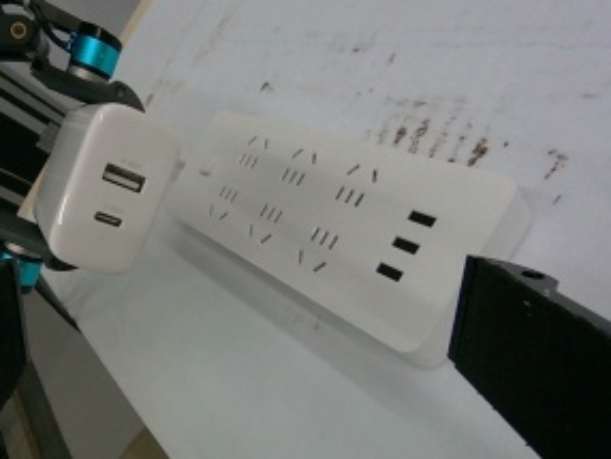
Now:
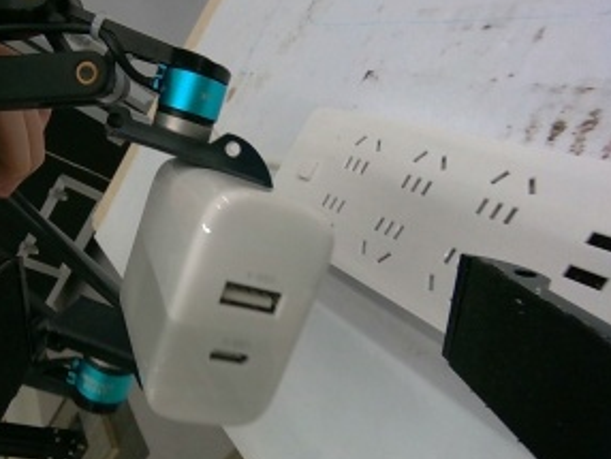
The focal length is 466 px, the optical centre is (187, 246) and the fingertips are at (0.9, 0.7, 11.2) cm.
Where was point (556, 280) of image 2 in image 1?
[388, 249]
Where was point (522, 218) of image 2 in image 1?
[366, 202]
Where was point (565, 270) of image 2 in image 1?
[393, 240]
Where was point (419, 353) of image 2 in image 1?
[296, 320]
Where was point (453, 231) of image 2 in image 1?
[318, 214]
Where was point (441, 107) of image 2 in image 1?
[319, 115]
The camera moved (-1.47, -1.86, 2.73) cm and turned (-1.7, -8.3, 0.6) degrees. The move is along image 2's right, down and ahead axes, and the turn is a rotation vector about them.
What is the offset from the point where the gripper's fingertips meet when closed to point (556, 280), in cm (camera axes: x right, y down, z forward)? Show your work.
Match in image 1: (388, 249)
Lens distortion: small
Corrected for the turn = (388, 249) rotated by (1.7, 8.3, -0.6) degrees = (474, 232)
Shift in x = 474 - 556 = -82 px
Pixels from centre = 474 - 187 = 287 px
Depth = (focal length · move right - pixels from centre · move ahead) / shift = (466 · (-1.47) - 287 · 2.73) / (-82) = (-685.02 - 783.51) / (-82) = -1468.53 / (-82) = 17.9 cm
Right of the camera = (x - centre x) · depth / focal length = (556 - 187) · 17.9 / 466 = 14.2 cm
Down from the camera = (y - centre y) · depth / focal length = (280 - 246) · 17.9 / 466 = 1.3 cm
Offset = (right, down, depth) - fingertips = (14.2, 1.3, 17.9) - (0.9, 0.7, 11.2) = (13.3, 0.6, 6.7) cm
Would closing now pinch that exact spot? no
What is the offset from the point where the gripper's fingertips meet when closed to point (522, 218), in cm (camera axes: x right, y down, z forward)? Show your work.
Match in image 1: (366, 202)
Lens distortion: small
Corrected for the turn = (366, 202) rotated by (1.7, 8.3, -0.6) degrees = (449, 182)
Shift in x = 449 - 522 = -73 px
Pixels from centre = 449 - 187 = 262 px
Depth = (focal length · move right - pixels from centre · move ahead) / shift = (466 · (-1.47) - 262 · 2.73) / (-73) = (-685.02 - 715.26) / (-73) = -1400.28 / (-73) = 19.2 cm
Right of the camera ≈ 14.0 cm
Down from the camera ≈ -1.2 cm
Offset = (right, down, depth) - fingertips = (14.0, -1.2, 19.2) - (0.9, 0.7, 11.2) = (13.1, -1.9, 8.0) cm
Would closing now pinch that exact spot? no
